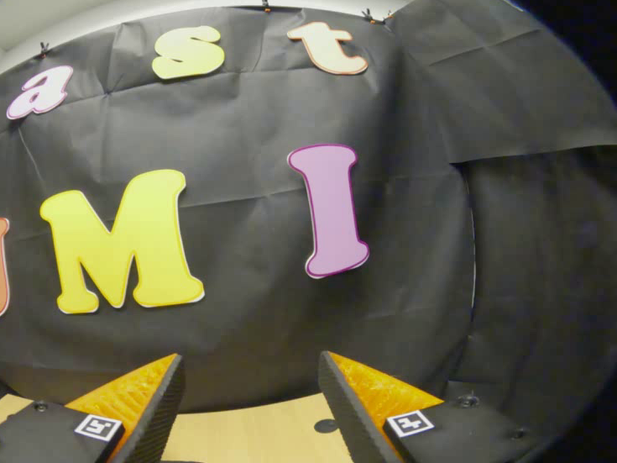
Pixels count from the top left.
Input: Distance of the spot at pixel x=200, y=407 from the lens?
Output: About 48.2 centimetres from the camera.
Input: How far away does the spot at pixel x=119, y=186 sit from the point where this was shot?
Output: Approximately 44.4 centimetres.
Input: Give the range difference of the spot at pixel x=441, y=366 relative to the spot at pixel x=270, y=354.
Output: Just about 14.3 centimetres.
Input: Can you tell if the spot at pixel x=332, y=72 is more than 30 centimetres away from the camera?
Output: Yes
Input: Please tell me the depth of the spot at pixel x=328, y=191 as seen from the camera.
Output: Roughly 57.4 centimetres from the viewpoint.
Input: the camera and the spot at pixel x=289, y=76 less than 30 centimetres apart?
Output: No
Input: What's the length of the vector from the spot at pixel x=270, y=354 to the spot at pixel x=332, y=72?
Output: About 84.3 centimetres.
